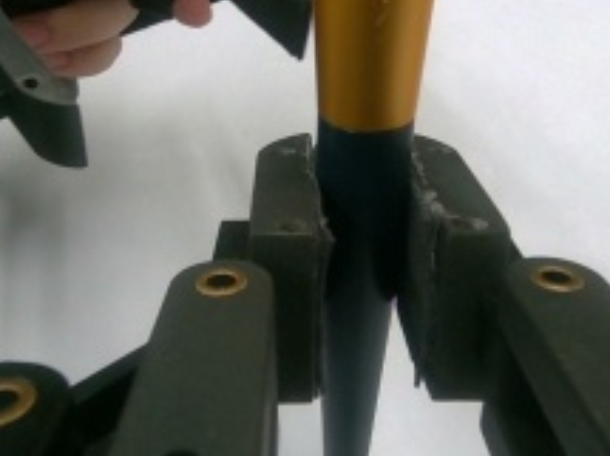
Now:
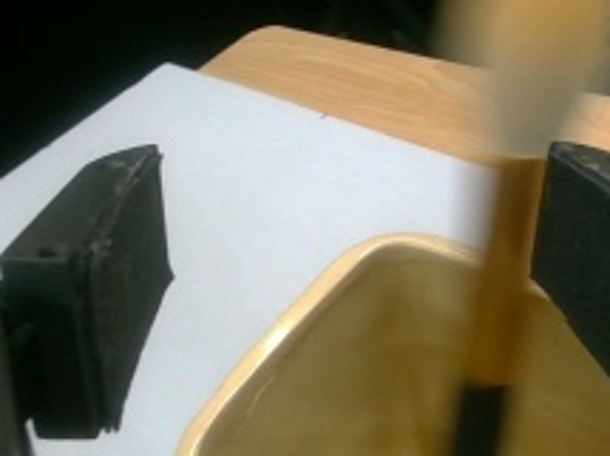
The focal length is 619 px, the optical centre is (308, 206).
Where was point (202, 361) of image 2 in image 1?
out of view
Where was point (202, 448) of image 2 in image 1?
out of view
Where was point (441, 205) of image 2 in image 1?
out of view
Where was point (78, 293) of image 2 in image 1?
on the gripper
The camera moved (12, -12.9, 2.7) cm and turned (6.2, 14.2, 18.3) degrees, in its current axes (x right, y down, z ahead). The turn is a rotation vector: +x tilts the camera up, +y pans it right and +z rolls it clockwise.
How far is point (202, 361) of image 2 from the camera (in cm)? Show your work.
In image 1: out of view, so can't triangulate
Depth by eye ≈ 28.7 cm
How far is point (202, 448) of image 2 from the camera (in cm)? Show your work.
In image 1: out of view, so can't triangulate
Depth by eye ≈ 12.7 cm
